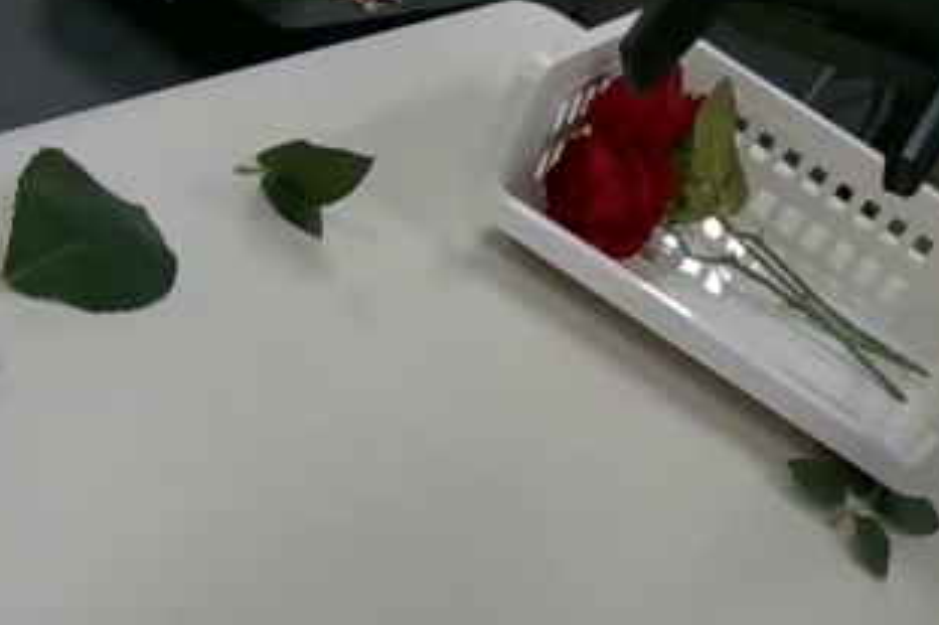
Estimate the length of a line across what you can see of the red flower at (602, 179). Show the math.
True size ≈ 8.2 cm
Opposite edges: (564, 155), (663, 217)
Size in the image = √((663 - 564)² + (217 - 155)²) = 117 px
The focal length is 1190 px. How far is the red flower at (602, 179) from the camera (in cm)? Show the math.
Distance = focal length × true size / size in the image = 1190 × 8.2 / 117 = 83.4 cm
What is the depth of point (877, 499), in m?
0.756
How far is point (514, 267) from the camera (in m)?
0.783
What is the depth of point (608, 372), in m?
0.736
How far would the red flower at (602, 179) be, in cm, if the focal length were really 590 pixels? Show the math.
Distance = focal length × true size / size in the image = 590 × 8.2 / 117 = 41.4 cm
